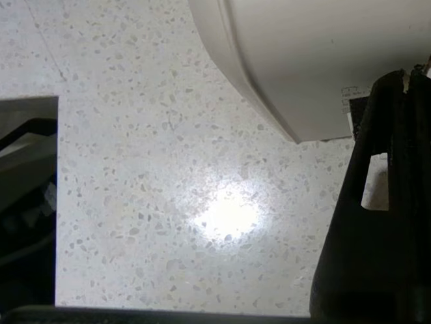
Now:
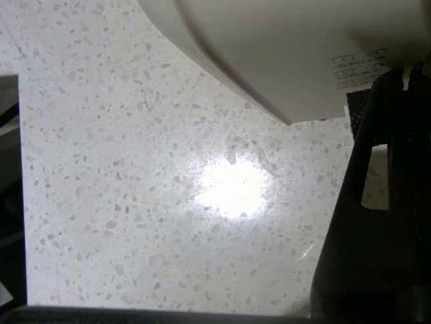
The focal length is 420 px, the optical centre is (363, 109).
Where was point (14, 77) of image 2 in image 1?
[54, 98]
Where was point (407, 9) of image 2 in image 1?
[396, 54]
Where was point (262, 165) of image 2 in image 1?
[271, 181]
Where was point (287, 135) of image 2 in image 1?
[294, 154]
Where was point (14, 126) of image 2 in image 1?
[52, 141]
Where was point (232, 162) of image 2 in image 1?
[244, 177]
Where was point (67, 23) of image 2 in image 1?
[104, 52]
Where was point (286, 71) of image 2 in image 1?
[306, 97]
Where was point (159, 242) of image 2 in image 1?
[177, 248]
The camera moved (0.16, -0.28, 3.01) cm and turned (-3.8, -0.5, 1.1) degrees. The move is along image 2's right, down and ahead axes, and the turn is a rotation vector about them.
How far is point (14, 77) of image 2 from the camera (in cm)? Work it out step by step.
Same point in image 1: (54, 98)
Lens distortion: small
With the camera's turn undone = (54, 98) rotated by (3.8, 0.5, -1.1) degrees = (58, 76)
Disparity in x = 58 - 14 = 44 px
Pixels from centre = 58 - 363 = -305 px
Depth = (focal length * move right - pixels from centre * move ahead) / disparity = (420 * 0.16 - (-305) * 3.01) / 44 = (67.2 - (-918.05)) / 44 = 985.25 / 44 = 22.4 cm
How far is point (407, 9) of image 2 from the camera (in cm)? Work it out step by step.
Same point in image 1: (396, 54)
Lens distortion: small
With the camera's turn undone = (396, 54) rotated by (3.8, 0.5, -1.1) degrees = (399, 25)
Disparity in y = 25 - 9 = 16 px
Pixels from centre = 25 - 109 = -84 px
Depth = (focal length * move down - pixels from centre * move ahead) / disparity = (420 * (-0.28) - (-84) * 3.01) / 16 = (-117.6 - (-252.84)) / 16 = 135.24 / 16 = 8.5 cm
